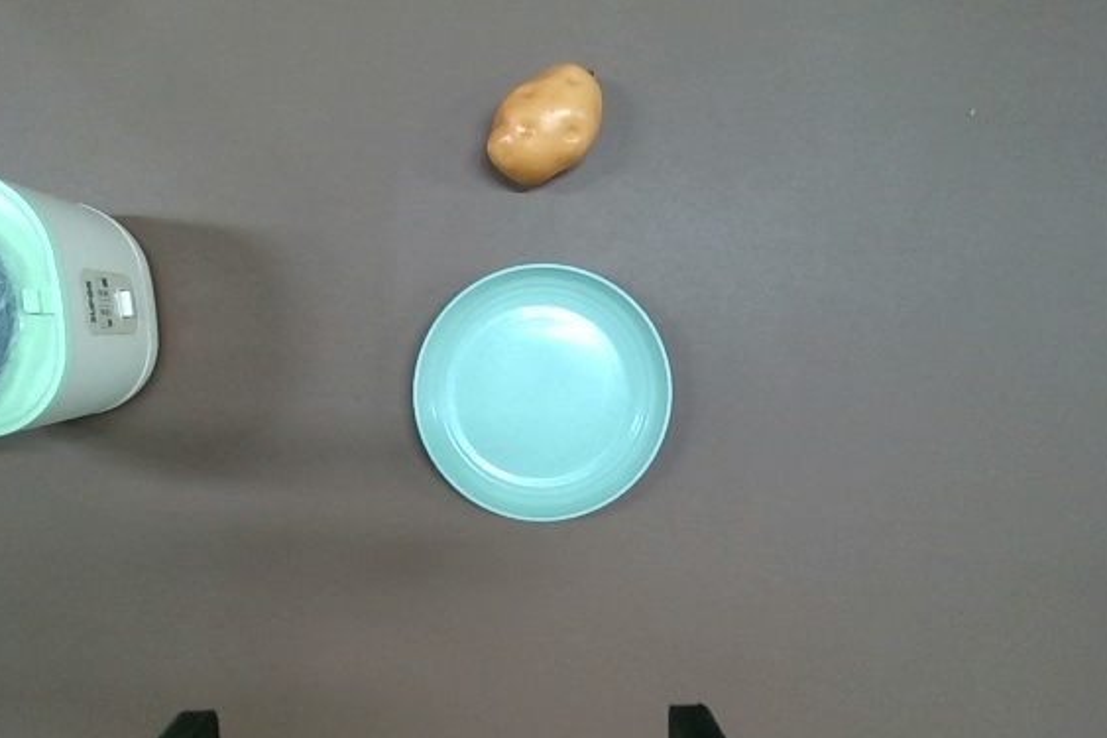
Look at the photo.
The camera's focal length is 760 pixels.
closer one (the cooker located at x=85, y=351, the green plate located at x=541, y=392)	The cooker
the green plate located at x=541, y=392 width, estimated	8 inches
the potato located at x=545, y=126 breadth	4 inches
